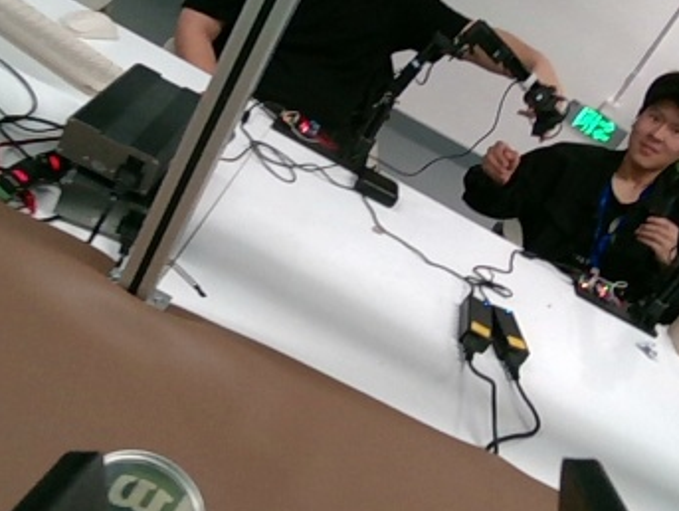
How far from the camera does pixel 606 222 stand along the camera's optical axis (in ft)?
5.99

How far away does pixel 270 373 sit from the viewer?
90.2 cm

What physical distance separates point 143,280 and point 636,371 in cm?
92.2

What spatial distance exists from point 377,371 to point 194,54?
1.01 m

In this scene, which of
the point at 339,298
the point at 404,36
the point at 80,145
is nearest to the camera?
the point at 80,145

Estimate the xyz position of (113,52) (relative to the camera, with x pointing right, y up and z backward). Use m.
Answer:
(-0.407, 0.369, -1.392)

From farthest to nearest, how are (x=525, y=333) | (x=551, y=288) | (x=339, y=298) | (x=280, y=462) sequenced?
(x=551, y=288)
(x=525, y=333)
(x=339, y=298)
(x=280, y=462)

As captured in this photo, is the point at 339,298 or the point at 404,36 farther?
the point at 404,36

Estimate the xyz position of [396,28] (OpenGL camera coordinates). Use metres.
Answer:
(0.140, 0.551, -1.831)

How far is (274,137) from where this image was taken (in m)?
1.42

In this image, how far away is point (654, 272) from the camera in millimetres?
1628

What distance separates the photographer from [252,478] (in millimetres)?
771

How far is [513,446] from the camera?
1022mm

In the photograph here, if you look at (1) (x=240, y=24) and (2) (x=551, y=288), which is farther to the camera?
(2) (x=551, y=288)

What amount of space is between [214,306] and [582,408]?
1.970ft

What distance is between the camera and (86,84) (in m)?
1.23

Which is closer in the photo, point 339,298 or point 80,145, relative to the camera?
point 80,145

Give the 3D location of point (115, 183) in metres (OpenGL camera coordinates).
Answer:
(-0.270, 0.089, -0.942)

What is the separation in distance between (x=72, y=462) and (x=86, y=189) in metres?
0.85

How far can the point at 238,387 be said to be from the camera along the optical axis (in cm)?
86.0

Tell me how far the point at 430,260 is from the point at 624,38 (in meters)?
2.60

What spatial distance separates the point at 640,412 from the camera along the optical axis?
4.119ft

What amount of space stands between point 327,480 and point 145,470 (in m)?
0.37
